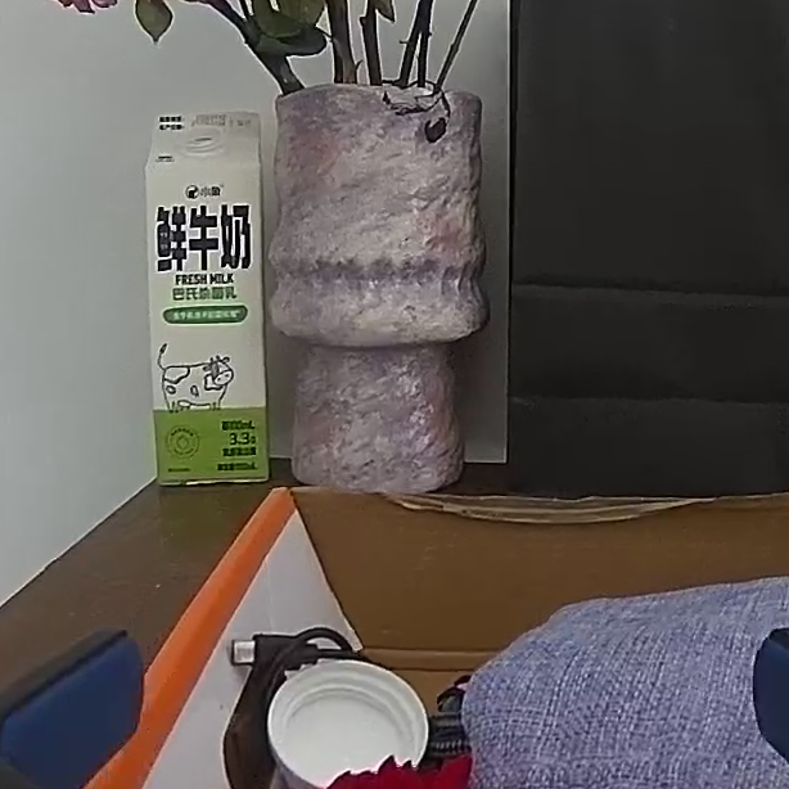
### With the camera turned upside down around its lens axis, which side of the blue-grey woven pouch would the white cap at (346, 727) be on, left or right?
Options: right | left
right

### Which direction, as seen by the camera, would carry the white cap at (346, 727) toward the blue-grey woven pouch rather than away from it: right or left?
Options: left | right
right

